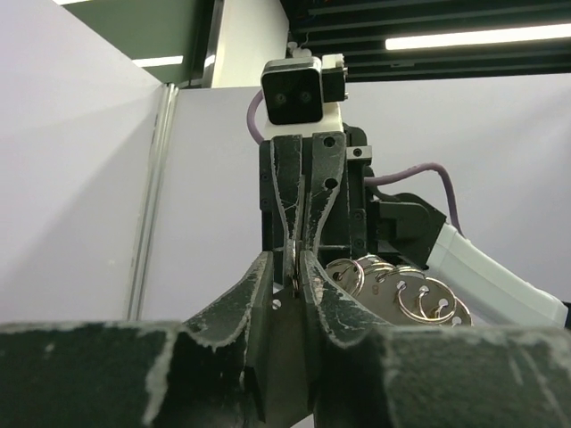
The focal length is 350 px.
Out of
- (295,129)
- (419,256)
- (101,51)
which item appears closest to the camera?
(295,129)

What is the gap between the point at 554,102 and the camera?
694mm

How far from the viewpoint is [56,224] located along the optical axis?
2.264ft

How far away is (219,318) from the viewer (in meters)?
0.080

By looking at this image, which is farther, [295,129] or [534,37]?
[534,37]

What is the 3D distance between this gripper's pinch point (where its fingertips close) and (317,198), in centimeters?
5.9

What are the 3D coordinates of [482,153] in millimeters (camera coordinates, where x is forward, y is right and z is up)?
(717, 397, 124)

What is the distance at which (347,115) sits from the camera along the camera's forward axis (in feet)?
2.695

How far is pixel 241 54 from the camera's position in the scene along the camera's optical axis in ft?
5.305

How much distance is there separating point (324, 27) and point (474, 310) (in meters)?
2.300

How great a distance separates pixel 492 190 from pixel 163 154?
2.614ft

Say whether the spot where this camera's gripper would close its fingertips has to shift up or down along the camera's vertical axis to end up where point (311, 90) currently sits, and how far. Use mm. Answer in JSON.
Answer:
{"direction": "up", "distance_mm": 104}

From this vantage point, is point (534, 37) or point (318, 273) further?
point (534, 37)

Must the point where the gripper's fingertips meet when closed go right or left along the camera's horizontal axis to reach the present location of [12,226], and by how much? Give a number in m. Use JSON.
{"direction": "left", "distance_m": 0.493}

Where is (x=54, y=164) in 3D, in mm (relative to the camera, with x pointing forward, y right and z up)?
(678, -465, 96)

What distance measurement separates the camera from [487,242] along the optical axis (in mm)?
686

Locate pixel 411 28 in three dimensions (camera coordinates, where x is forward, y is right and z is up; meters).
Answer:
(2.140, 0.750, 1.150)

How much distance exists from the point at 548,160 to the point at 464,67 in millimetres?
1929

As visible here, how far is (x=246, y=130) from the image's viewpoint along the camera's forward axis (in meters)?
0.886

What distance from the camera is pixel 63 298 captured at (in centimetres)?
71.3

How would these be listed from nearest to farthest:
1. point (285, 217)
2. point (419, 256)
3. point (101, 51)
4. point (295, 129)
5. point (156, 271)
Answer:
1. point (285, 217)
2. point (295, 129)
3. point (419, 256)
4. point (101, 51)
5. point (156, 271)

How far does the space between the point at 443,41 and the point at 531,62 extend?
549mm

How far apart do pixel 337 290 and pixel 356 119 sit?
0.764m

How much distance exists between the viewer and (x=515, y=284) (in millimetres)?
352

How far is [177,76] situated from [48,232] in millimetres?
812

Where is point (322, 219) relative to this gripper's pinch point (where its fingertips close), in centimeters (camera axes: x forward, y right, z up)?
(3.5, 1.9, 1.6)

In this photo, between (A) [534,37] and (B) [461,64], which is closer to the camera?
(A) [534,37]
